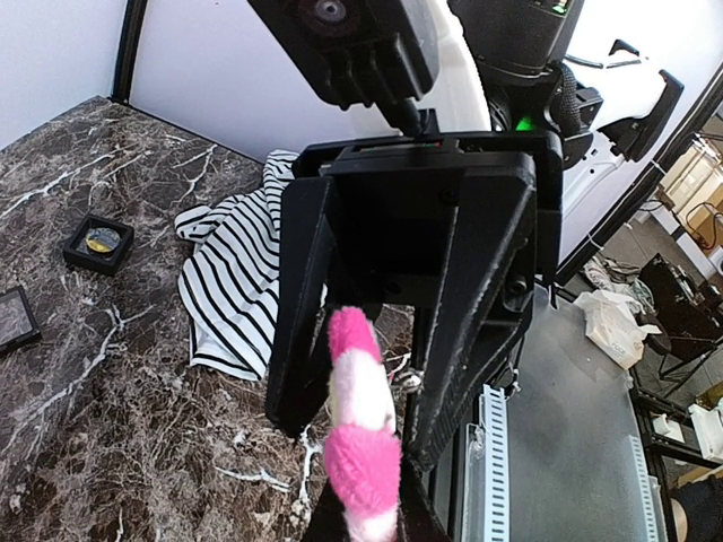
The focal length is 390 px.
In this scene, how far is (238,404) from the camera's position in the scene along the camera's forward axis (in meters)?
0.356

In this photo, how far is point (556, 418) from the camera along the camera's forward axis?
1.713 ft

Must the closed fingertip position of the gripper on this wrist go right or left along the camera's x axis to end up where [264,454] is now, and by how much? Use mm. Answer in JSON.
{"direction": "left", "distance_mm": 90}

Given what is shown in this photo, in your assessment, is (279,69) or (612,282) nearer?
(279,69)

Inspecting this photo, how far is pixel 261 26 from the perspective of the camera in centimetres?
55.6

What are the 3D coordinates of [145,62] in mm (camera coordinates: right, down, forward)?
(-425, -412, 620)

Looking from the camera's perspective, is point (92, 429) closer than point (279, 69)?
Yes

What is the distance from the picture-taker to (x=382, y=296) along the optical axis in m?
0.165

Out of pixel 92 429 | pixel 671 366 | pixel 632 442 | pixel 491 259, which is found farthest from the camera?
pixel 671 366

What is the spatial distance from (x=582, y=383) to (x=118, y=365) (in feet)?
2.357

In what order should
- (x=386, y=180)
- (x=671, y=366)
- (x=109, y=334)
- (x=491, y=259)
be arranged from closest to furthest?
1. (x=491, y=259)
2. (x=386, y=180)
3. (x=109, y=334)
4. (x=671, y=366)

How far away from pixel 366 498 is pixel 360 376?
0.023 m

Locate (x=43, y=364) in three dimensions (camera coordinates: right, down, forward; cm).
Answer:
(-30.2, 9.2, 28.0)

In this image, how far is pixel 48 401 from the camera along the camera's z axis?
26.2 cm

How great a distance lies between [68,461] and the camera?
239 millimetres

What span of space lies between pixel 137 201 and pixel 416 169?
48.3 centimetres

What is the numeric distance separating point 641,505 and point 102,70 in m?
1.273

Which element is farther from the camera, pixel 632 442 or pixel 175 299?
pixel 632 442

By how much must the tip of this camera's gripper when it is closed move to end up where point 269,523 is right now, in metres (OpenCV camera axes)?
(-0.080, 0.171, 0.193)

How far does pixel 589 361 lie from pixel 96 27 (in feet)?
3.702

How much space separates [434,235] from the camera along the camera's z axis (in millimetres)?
135

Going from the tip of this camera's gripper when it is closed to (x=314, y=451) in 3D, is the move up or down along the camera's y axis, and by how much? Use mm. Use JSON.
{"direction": "down", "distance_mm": 127}

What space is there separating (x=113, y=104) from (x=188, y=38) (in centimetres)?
18.9

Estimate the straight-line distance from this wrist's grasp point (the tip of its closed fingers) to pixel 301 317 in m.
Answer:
0.049

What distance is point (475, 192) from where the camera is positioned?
3.93 inches

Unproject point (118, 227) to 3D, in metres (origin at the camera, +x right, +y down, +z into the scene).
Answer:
(-0.292, -0.050, 0.410)

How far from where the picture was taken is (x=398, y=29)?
0.079 meters
